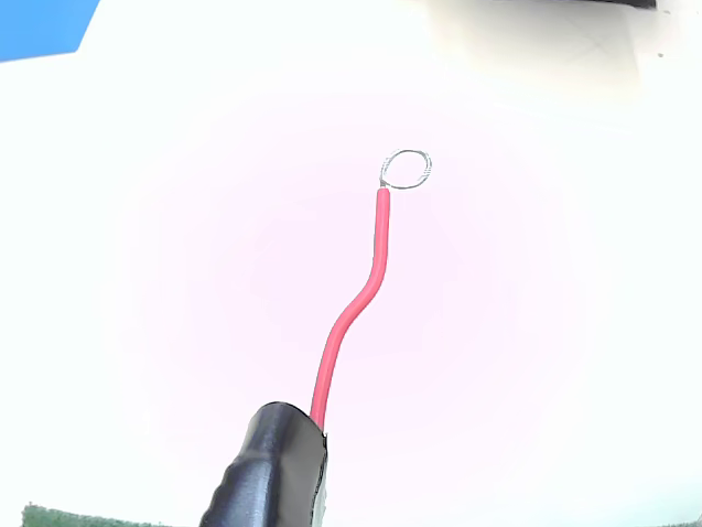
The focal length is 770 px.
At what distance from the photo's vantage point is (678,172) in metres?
0.27

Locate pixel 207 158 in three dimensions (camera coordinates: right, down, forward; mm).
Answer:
(-55, -41, 287)

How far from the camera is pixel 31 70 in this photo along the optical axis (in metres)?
0.33

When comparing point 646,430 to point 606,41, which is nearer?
point 646,430

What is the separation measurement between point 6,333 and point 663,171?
0.26 meters

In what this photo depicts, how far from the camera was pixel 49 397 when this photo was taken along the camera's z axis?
25.1 centimetres

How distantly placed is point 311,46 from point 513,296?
136mm

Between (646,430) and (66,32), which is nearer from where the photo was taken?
(646,430)

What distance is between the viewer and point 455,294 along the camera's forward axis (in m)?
0.25

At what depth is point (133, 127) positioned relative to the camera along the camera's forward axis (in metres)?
0.30

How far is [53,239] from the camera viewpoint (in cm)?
27.9

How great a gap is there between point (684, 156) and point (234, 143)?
0.18 meters

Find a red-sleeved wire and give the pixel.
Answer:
[357, 303]

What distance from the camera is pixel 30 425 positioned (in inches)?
9.72

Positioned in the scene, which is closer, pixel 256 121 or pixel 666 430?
pixel 666 430

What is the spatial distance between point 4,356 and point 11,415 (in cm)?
2.4

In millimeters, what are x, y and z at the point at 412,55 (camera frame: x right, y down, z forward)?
(25, -85, 299)

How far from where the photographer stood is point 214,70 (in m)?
0.31
